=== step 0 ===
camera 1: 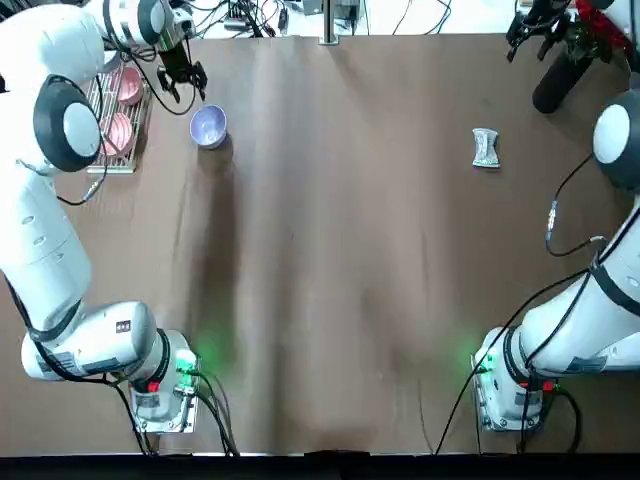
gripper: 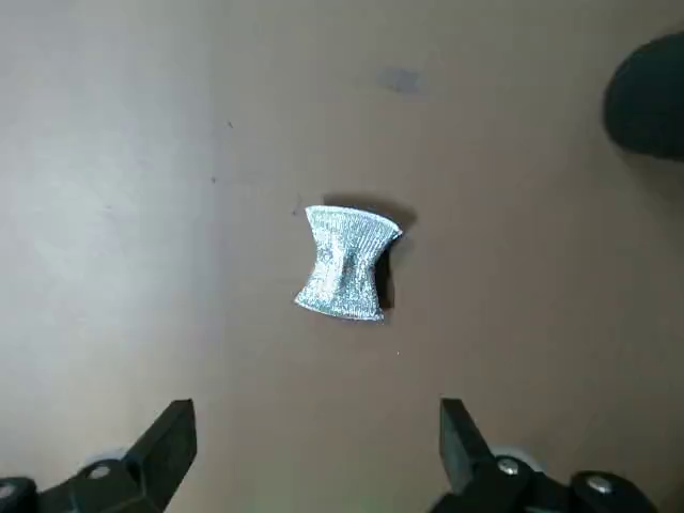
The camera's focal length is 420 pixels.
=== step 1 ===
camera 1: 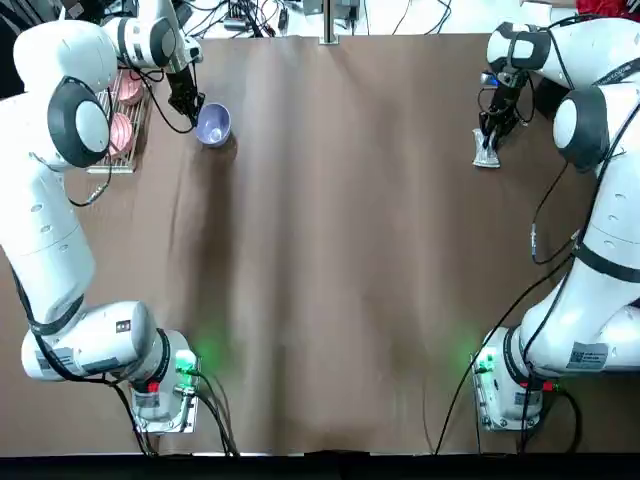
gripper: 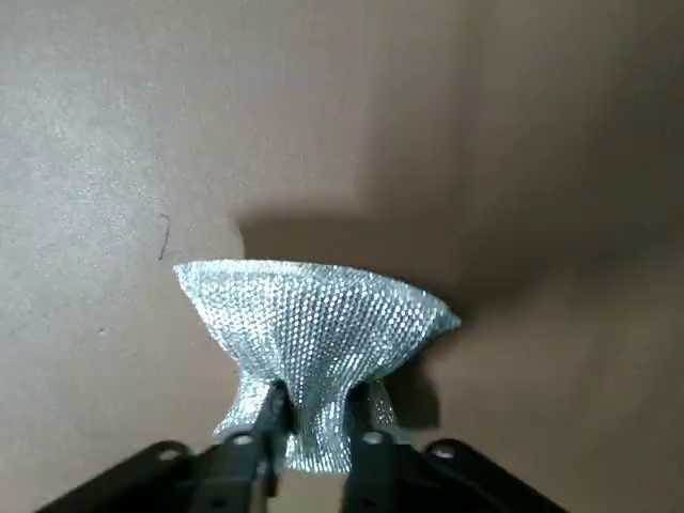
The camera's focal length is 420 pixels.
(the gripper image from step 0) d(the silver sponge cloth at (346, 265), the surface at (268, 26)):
228 millimeters
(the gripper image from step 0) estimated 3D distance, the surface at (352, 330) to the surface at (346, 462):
193 millimeters
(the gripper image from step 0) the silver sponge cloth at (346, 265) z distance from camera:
415 millimeters
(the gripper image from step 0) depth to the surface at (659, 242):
415 millimeters
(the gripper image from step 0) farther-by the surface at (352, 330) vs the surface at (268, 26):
104 millimeters
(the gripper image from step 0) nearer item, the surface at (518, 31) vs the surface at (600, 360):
The surface at (518, 31)
